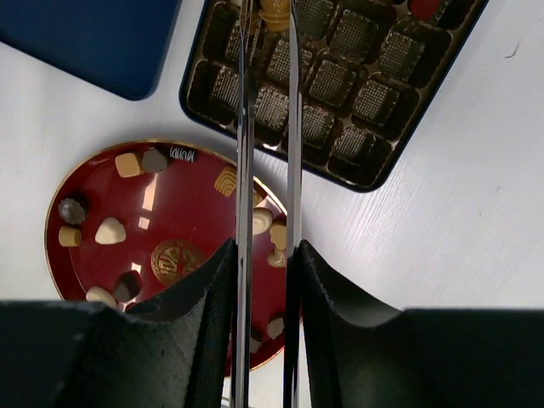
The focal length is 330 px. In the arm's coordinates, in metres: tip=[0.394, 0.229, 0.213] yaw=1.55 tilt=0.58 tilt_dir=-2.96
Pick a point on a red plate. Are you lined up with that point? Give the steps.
Red plate: pixel (172, 208)
Where the gripper would land: (295, 164)
Error right in the image ≈ -0.131 m
Error up in the image ≈ -0.053 m
Image right, in the arm's axes = (cos(yaw), sin(yaw)) = (cos(1.55), sin(1.55)) = (0.021, 1.000)
Image up, in the arm's axes = (-sin(yaw), cos(yaw)) = (-1.000, 0.021)
Move = error right × image right + error up × image up = -0.131 × (0.021, 1.000) + (-0.053) × (-1.000, 0.021) = (0.050, -0.132) m
Goal = tip + move = (0.394, 0.229) + (0.050, -0.132) = (0.444, 0.097) m
Length of the move = √(0.050² + (-0.132)²) = 0.141 m
Lined up (within 0.02 m)? 0.141 ≥ 0.02, so no
